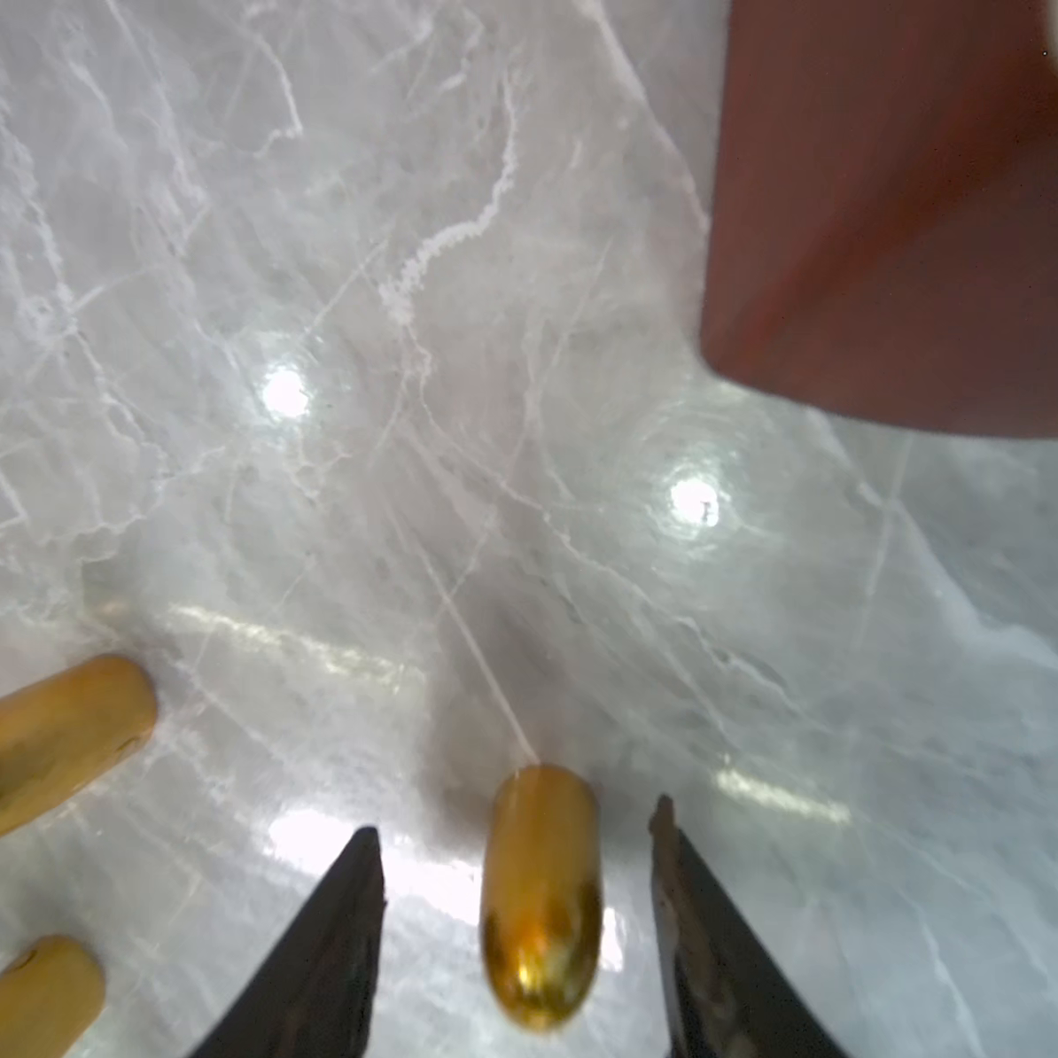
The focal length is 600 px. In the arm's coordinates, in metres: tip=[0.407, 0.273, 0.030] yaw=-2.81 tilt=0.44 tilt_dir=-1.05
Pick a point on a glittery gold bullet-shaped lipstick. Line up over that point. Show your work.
Glittery gold bullet-shaped lipstick: at (32, 747)
Where the gripper would land: (522, 860)
Offset right in the image ≈ -0.074 m
Offset up in the image ≈ 0.018 m
Image right, in the arm's axes = (cos(yaw), sin(yaw)) = (cos(-2.81), sin(-2.81)) = (-0.946, -0.326)
Image up, in the arm's axes = (-sin(yaw), cos(yaw)) = (0.326, -0.946)
Move = offset right × image right + offset up × image up = -0.074 × (-0.946, -0.326) + 0.018 × (0.326, -0.946) = (0.076, 0.007) m
Goal = tip + move = (0.407, 0.273) + (0.076, 0.007) = (0.483, 0.280) m
Distance to move = √(0.076² + 0.007²) = 0.076 m
Already lined up (within 0.02 m)? 0.076 ≥ 0.02, so no
